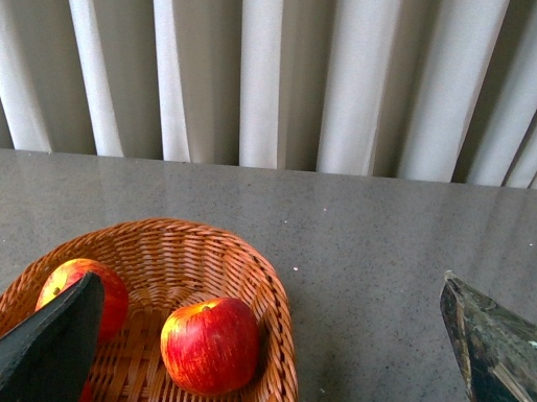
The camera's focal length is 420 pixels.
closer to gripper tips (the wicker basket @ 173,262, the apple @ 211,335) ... the apple
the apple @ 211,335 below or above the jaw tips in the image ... below
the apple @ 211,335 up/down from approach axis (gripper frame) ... down: 154 mm
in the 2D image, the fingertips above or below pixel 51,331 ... above
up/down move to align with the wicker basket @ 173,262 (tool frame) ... down: 204 mm
